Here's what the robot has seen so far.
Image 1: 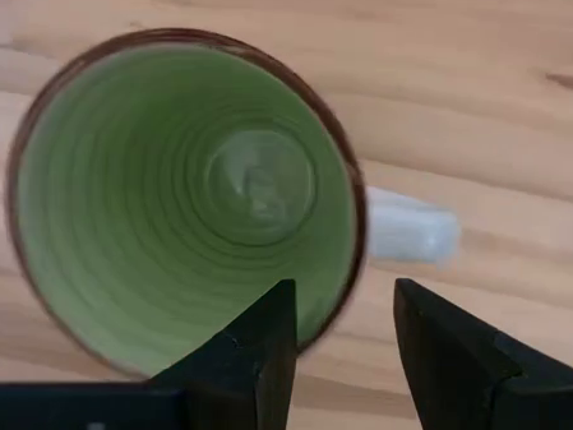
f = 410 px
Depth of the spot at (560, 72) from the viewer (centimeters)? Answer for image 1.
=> 18.9cm
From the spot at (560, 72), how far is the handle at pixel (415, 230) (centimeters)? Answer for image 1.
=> 10.1cm
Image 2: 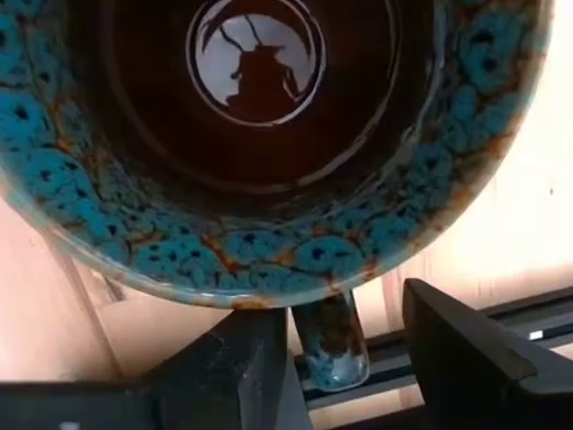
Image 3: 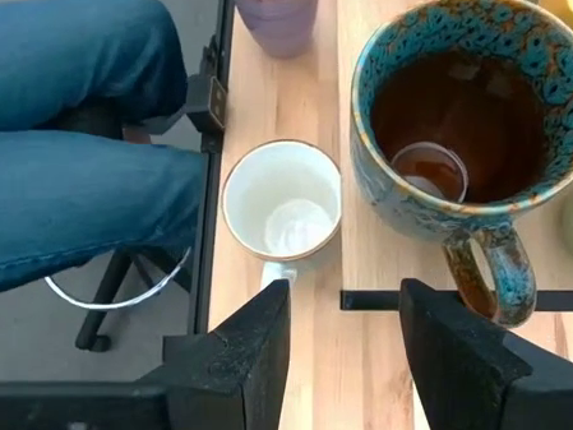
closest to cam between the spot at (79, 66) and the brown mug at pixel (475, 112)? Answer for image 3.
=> the brown mug at pixel (475, 112)
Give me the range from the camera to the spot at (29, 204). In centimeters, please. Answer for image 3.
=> 55.6cm
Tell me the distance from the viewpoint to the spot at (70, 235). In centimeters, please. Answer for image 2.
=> 7.7cm
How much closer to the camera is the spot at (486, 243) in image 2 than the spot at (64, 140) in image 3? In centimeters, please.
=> 38.6cm
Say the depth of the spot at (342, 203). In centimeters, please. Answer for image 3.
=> 26.8cm
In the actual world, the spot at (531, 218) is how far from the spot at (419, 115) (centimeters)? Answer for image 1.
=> 7.7cm
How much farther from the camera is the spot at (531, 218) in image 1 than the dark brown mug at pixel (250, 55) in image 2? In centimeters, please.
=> 4.0cm
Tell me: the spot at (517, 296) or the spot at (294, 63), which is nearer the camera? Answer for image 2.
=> the spot at (294, 63)
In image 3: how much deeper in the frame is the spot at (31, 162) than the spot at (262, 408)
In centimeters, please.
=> 49.6cm
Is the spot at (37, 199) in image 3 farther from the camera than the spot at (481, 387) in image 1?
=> yes
